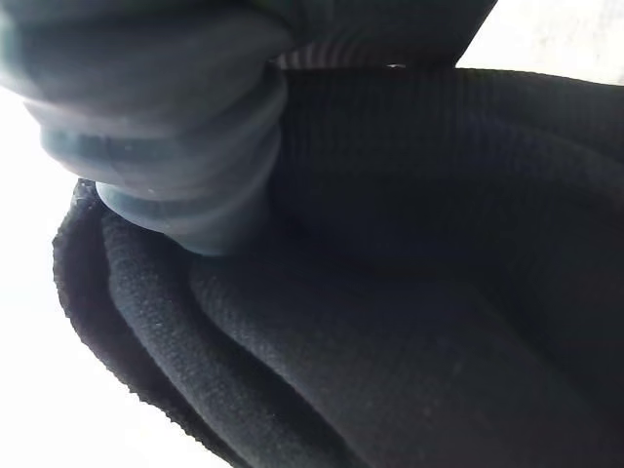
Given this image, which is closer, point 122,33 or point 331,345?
point 122,33

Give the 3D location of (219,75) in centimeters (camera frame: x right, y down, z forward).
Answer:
(-1.4, -3.1, 5.5)

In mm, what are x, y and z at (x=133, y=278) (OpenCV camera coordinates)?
(-37, 6, 69)

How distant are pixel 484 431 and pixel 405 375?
0.068 ft

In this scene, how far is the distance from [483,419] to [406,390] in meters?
0.018

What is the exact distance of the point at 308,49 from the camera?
0.239 feet

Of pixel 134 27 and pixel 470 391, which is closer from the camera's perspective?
pixel 134 27

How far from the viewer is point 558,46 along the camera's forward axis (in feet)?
1.450

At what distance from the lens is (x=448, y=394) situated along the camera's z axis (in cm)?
6.8

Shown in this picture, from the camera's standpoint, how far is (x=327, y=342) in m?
0.067

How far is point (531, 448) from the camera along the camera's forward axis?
0.070 m

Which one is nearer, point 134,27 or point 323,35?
point 134,27

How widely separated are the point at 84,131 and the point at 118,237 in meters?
0.024

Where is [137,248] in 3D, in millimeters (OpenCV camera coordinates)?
(-37, 0, 70)

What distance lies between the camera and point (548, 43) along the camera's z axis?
0.453 metres

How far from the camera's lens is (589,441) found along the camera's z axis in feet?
0.248

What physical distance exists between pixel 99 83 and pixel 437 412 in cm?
9.0

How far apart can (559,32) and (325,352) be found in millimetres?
634

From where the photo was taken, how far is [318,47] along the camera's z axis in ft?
0.241

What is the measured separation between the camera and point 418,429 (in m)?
0.069
